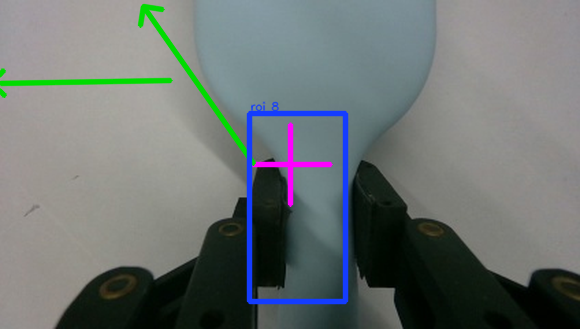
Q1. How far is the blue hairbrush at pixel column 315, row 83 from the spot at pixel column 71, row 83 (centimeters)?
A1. ~10.1 centimeters

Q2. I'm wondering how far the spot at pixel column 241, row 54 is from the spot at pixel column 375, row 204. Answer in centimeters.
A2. ~4.8 centimeters

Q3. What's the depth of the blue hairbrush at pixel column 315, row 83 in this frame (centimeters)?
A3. ~7.2 centimeters

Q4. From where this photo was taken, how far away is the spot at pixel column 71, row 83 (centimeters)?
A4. ~11.4 centimeters

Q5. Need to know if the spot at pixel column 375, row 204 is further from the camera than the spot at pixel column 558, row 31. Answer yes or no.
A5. no

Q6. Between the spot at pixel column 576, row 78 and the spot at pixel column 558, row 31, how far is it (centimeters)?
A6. ~2.2 centimeters

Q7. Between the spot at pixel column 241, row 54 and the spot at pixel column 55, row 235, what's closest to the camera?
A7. the spot at pixel column 241, row 54

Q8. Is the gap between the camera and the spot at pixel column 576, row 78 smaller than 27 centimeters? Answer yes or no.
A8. yes

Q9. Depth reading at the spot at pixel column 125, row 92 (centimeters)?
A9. ~11.5 centimeters

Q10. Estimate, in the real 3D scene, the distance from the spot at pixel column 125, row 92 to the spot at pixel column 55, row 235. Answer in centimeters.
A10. ~5.8 centimeters

